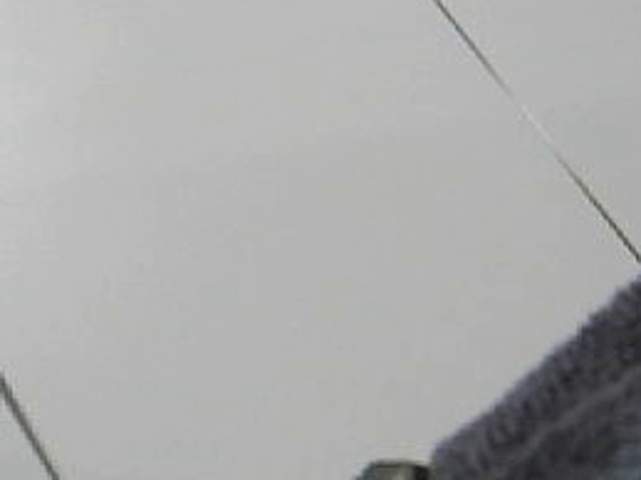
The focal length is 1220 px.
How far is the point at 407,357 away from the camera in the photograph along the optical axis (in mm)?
727

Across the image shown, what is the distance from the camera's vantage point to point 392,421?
2.344 ft

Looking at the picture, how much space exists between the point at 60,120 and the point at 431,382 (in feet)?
0.950

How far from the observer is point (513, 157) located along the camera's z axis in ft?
2.527

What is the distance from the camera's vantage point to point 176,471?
28.07 inches

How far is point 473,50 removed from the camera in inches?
31.43

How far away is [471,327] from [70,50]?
0.316m

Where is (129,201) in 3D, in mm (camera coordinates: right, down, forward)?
(-118, -24, 773)

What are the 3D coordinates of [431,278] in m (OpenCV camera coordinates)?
(0.068, 0.024, 0.744)

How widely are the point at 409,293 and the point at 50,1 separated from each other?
1.010ft

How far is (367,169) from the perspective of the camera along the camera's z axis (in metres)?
0.773

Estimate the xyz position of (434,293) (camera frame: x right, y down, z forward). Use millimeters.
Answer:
(69, 32, 740)

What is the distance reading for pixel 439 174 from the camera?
2.521 ft

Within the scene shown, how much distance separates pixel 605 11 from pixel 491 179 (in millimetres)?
146

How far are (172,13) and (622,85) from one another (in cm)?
30.0

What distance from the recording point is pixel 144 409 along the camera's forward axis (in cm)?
72.7

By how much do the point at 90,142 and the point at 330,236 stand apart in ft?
0.540

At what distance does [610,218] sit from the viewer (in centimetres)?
75.7
